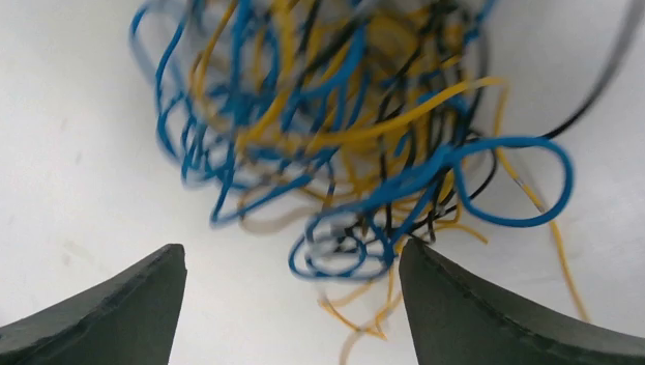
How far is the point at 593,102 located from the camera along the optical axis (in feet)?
0.39

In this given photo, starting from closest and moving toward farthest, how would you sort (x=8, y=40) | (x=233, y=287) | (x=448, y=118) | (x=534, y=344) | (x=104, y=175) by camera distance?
(x=534, y=344) → (x=448, y=118) → (x=8, y=40) → (x=104, y=175) → (x=233, y=287)

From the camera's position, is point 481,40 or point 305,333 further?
point 305,333

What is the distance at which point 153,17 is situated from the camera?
0.14 meters

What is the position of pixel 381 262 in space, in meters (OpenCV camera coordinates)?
(0.023, 0.031, 0.174)

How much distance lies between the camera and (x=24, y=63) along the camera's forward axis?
165 mm

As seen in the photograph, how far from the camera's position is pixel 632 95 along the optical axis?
116 millimetres

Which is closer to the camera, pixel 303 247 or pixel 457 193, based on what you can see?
pixel 457 193

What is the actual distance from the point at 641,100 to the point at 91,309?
0.14m

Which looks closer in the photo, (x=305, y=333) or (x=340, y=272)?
(x=340, y=272)

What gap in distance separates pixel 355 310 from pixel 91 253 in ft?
0.47

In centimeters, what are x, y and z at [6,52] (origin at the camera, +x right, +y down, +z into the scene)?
(-12.1, -5.0, 16.4)

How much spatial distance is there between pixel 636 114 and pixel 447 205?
0.06m

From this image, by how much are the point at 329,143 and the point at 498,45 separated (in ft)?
0.18

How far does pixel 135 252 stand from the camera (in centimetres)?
22.0

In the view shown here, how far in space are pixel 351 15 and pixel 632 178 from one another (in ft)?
0.29

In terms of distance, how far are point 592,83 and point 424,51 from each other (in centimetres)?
4.2

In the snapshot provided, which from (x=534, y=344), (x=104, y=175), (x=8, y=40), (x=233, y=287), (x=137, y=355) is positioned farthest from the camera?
(x=233, y=287)

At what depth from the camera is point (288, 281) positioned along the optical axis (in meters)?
0.20

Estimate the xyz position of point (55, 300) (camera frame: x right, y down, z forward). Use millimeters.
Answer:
(-175, 77, 279)

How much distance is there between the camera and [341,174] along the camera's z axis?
0.15m

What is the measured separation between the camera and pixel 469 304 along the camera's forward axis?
3.62 inches

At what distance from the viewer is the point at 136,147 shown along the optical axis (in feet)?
0.57
